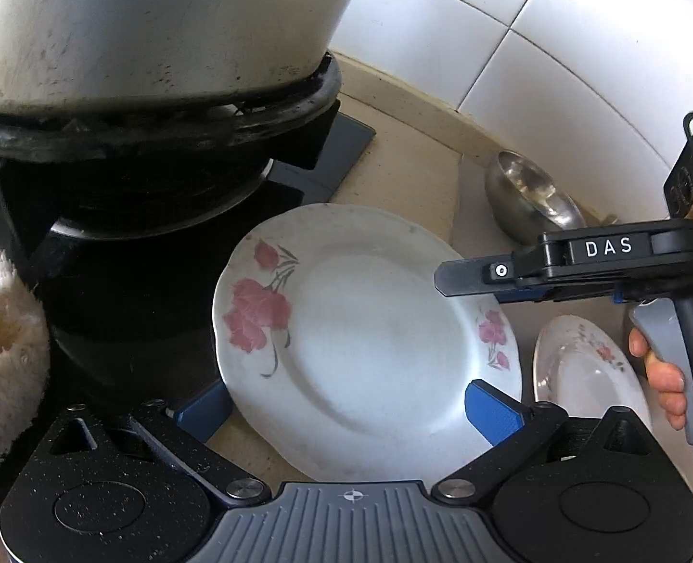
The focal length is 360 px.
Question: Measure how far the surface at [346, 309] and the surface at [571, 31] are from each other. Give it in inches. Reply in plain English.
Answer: The distance of the surface at [346, 309] from the surface at [571, 31] is about 15.1 in.

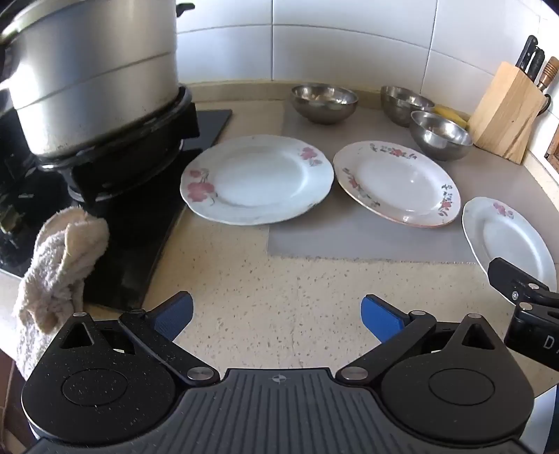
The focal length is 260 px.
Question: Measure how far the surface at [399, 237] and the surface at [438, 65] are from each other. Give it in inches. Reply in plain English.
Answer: The distance of the surface at [399, 237] from the surface at [438, 65] is about 17.6 in.

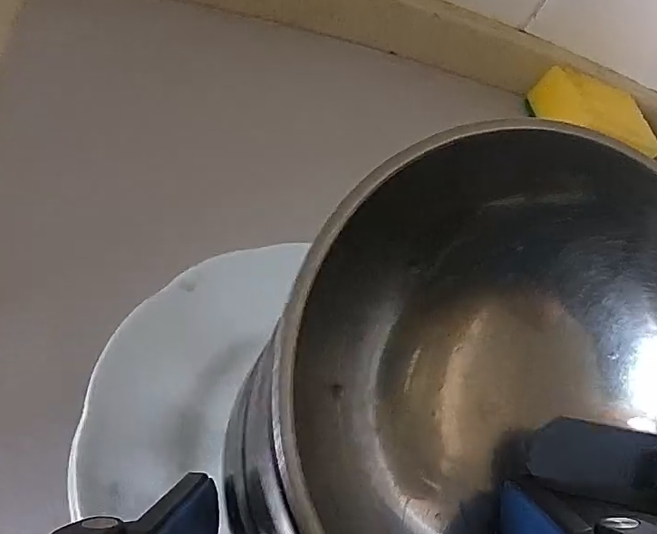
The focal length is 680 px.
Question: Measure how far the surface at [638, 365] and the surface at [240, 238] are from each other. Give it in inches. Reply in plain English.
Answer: The distance of the surface at [638, 365] from the surface at [240, 238] is about 6.5 in.

